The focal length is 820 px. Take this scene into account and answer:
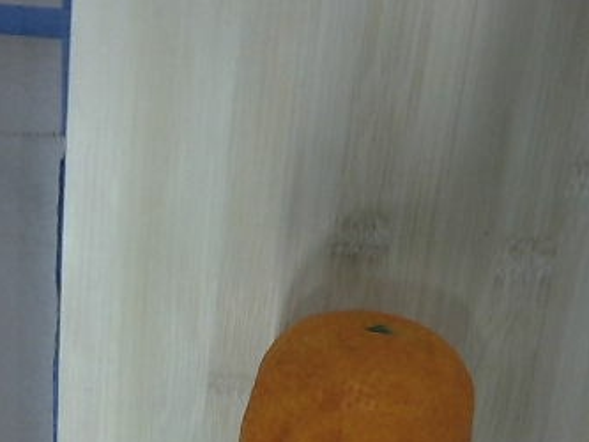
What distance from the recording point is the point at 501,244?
0.279m

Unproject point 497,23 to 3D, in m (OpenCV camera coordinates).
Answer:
(0.065, -0.063, 0.263)

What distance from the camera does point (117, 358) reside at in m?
0.297

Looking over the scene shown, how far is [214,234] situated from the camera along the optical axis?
28.4cm

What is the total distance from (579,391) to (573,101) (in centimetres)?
10.5

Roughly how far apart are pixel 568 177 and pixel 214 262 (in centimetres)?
12.4

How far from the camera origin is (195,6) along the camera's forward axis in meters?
0.267

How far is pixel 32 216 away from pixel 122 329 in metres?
0.051

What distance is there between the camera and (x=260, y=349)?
0.293m

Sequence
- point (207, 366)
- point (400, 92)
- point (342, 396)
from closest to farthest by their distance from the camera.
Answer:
point (342, 396), point (400, 92), point (207, 366)

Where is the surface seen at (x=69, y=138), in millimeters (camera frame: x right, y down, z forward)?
(-75, -27, 280)

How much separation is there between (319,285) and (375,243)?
25mm

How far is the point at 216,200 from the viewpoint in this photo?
28.1 centimetres

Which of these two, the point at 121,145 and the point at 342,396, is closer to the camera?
the point at 342,396

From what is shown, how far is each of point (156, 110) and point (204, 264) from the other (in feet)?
0.179

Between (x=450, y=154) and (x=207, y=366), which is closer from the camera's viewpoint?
(x=450, y=154)

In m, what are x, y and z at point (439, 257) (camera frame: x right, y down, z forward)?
(0.050, 0.013, 0.281)

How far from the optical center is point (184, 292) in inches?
11.39

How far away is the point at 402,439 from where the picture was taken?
22.5 cm

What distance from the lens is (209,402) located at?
0.299 meters

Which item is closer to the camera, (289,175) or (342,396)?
(342,396)

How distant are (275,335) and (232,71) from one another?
92mm

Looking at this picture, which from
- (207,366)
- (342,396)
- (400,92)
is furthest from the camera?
(207,366)
